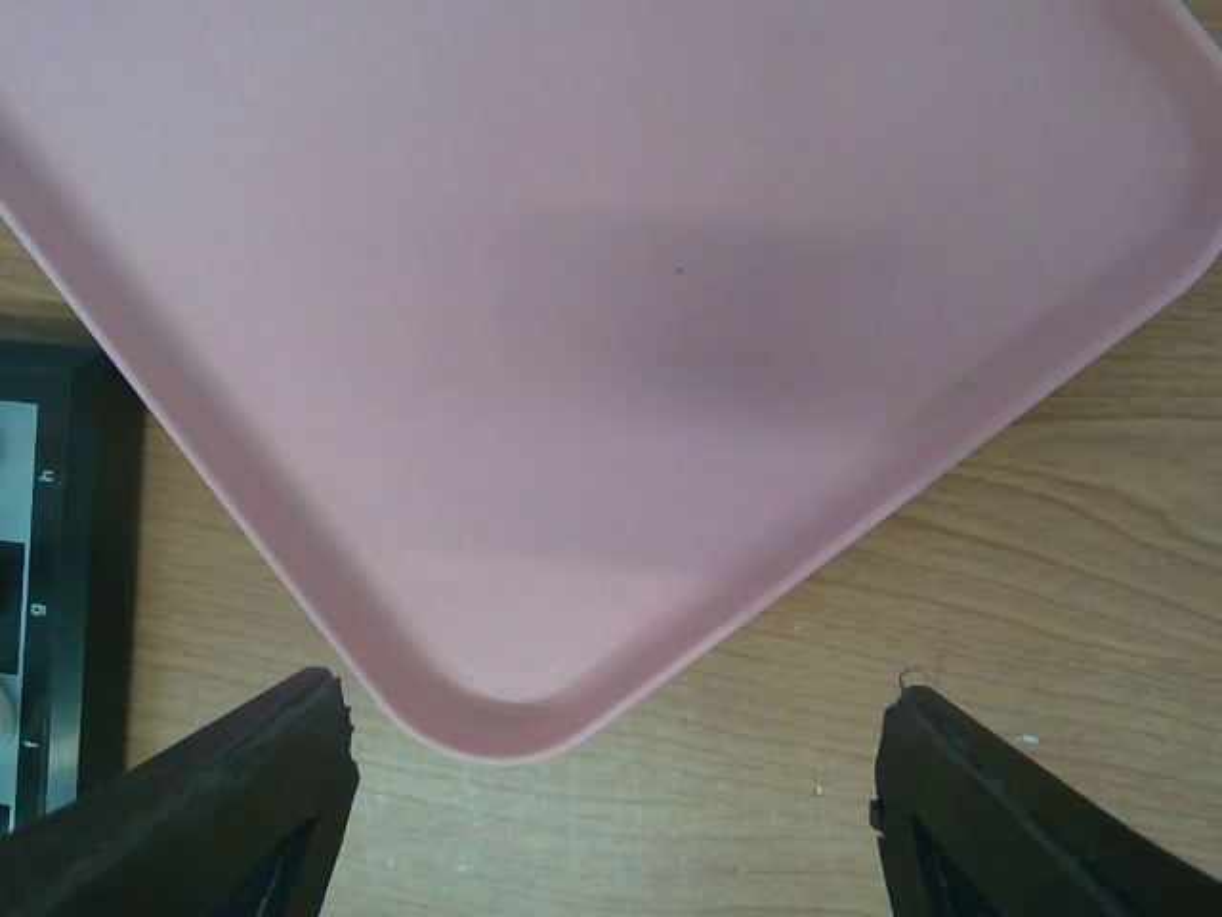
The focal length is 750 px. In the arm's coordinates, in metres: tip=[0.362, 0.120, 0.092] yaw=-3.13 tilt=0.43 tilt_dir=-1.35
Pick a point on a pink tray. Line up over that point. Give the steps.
Pink tray: at (554, 319)
Where the gripper would land: (654, 594)
Offset right in the picture ~ -0.023 m
Offset up in the picture ~ 0.063 m
Picture right, in the arm's axes = (cos(yaw), sin(yaw)) = (cos(-3.13), sin(-3.13)) = (-1.000, -0.012)
Picture up, in the arm's axes = (-sin(yaw), cos(yaw)) = (0.012, -1.000)
Move = offset right * picture right + offset up * picture up = -0.023 * (-1.000, -0.012) + 0.063 * (0.012, -1.000) = (0.024, -0.063) m
Target = tip + move = (0.362, 0.120) + (0.024, -0.063) = (0.386, 0.057) m
Distance to move = sqrt(0.024**2 + (-0.063)**2) = 0.067 m
Lined up before moving (within 0.02 m)? 0.067 >= 0.02, so no
